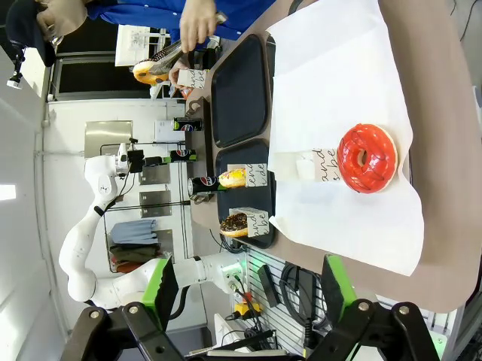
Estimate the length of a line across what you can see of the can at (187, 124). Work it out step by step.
Real size ≈ 11.5 cm
Endpoints: (172, 124), (202, 124)
Apparent size = 202 - 172 = 30 px
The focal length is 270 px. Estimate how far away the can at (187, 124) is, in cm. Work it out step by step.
Depth = focal length · real size / apparent size = 270 · 11.5 / 30 = 103.5 cm
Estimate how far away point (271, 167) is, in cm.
53.3
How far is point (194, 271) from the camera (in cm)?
111.7
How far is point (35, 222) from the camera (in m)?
3.459
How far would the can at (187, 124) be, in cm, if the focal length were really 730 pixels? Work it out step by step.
Depth = focal length · real size / apparent size = 730 · 11.5 / 30 = 279.8 cm
